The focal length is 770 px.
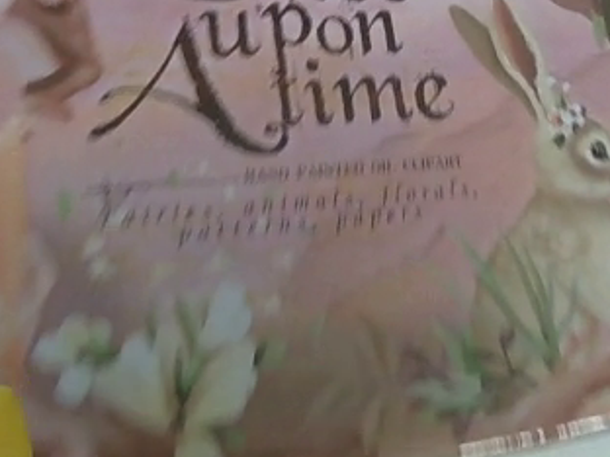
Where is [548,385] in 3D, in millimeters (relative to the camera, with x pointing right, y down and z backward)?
(49, 31, -153)

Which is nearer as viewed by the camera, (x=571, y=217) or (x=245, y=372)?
(x=245, y=372)

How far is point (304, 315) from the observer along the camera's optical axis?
0.145m

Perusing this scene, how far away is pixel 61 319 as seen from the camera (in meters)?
0.136

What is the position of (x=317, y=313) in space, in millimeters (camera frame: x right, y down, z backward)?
(3, 15, -146)

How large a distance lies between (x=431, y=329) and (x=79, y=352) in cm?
6.3

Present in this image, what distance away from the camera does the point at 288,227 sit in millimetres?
148

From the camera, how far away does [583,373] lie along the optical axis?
6.09 inches

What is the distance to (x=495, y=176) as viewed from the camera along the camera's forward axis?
159mm

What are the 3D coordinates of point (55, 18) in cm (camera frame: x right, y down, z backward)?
(-4.7, -4.0, -14.6)

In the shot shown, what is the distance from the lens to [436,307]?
0.151m

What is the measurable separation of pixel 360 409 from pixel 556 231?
5.6 centimetres

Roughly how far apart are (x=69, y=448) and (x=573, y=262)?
10.2cm

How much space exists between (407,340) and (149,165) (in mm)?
58

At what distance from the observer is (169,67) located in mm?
149

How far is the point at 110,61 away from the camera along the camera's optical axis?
147mm

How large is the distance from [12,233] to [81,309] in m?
0.017

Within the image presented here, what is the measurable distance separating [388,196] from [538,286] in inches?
1.45

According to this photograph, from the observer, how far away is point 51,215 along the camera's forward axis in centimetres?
13.9
